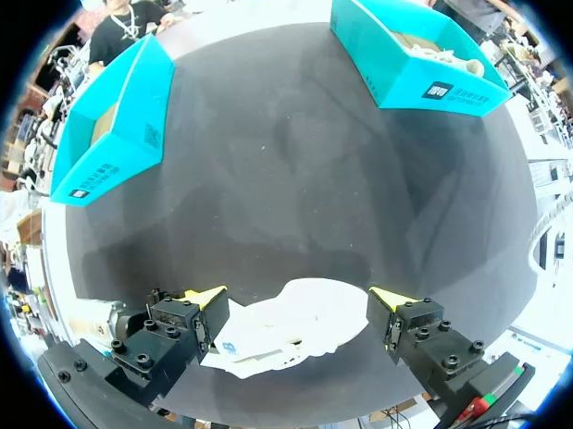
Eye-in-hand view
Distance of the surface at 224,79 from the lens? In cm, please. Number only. 31.4
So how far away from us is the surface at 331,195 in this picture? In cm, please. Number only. 28.0
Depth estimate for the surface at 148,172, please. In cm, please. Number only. 31.0
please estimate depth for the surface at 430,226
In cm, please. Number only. 26.3
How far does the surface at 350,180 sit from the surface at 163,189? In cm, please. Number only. 32.2
